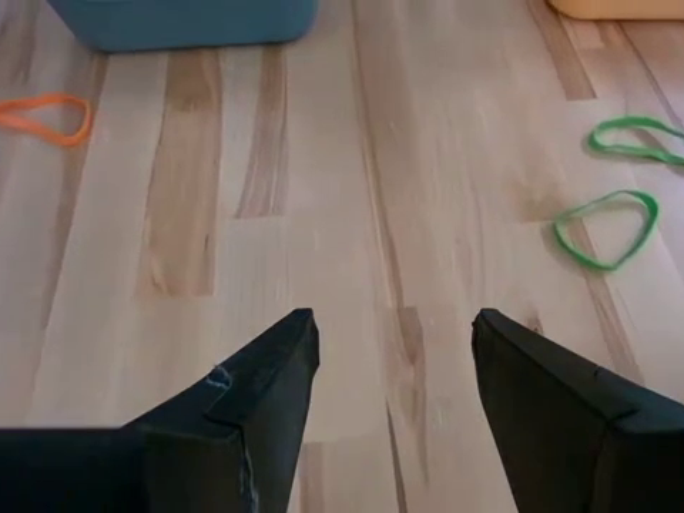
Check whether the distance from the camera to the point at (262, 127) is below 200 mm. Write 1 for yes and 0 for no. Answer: 0
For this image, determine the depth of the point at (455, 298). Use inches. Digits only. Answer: 9.9
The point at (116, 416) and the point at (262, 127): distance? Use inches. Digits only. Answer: 7.6
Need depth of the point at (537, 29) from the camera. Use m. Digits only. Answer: 0.353
